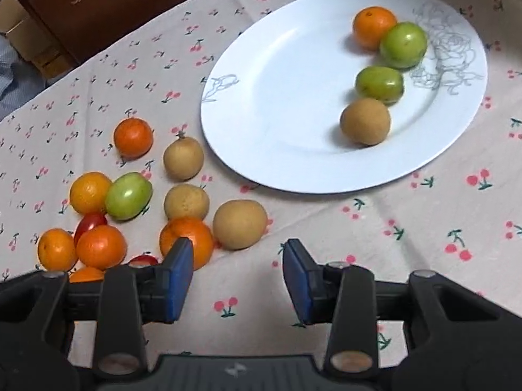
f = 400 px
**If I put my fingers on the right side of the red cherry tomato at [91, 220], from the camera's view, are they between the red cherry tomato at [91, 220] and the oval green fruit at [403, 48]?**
yes

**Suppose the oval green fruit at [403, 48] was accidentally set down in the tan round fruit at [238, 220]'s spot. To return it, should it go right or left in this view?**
right

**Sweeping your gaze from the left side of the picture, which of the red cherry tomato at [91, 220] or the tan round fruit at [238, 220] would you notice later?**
the tan round fruit

